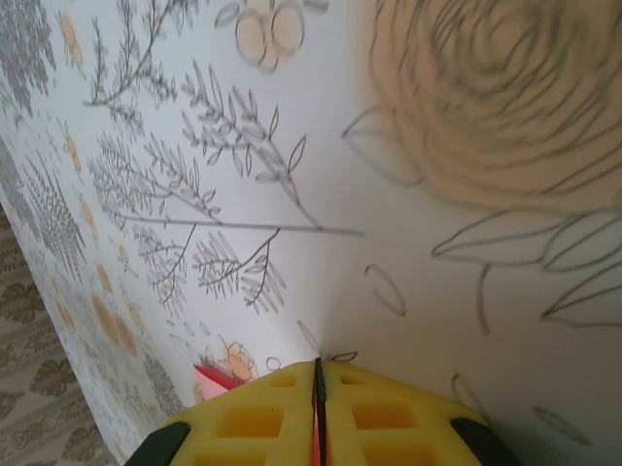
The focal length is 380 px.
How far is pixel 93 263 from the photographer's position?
0.231 meters

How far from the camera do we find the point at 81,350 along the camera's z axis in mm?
418

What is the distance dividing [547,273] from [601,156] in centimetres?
1.6

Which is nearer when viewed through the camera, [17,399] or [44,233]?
[44,233]

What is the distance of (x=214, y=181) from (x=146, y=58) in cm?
4.0

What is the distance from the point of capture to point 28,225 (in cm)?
38.0

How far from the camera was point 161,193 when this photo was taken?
126 millimetres

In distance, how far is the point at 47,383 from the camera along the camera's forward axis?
0.621 meters

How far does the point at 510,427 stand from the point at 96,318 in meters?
0.302

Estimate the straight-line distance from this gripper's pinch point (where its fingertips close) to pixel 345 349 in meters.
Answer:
0.014

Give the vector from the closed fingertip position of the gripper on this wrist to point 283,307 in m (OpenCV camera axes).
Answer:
(-0.009, -0.017, 0.004)

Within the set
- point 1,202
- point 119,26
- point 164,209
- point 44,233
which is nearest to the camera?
point 119,26

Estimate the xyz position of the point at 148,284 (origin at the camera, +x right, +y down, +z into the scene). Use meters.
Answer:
(-0.074, 0.023, 0.169)

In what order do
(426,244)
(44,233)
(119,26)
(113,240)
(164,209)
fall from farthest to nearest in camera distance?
(44,233), (113,240), (164,209), (119,26), (426,244)

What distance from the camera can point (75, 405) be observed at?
653 mm

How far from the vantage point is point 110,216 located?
175mm

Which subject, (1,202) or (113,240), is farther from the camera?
(1,202)

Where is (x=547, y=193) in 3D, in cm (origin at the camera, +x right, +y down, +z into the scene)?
(2.9, -0.5, 4.6)

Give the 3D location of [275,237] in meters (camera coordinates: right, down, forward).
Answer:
(-0.009, 0.001, 0.089)

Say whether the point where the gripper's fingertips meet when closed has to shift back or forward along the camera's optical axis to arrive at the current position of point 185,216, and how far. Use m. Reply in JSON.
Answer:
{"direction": "forward", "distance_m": 0.026}

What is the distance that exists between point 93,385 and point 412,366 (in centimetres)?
49.5

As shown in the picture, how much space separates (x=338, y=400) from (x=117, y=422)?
17.43 inches

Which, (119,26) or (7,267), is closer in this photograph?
(119,26)

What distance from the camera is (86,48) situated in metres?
0.130

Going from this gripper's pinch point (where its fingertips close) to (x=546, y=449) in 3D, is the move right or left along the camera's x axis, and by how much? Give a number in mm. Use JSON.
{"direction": "right", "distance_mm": 35}

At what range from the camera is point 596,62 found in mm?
39

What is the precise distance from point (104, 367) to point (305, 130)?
1.175ft
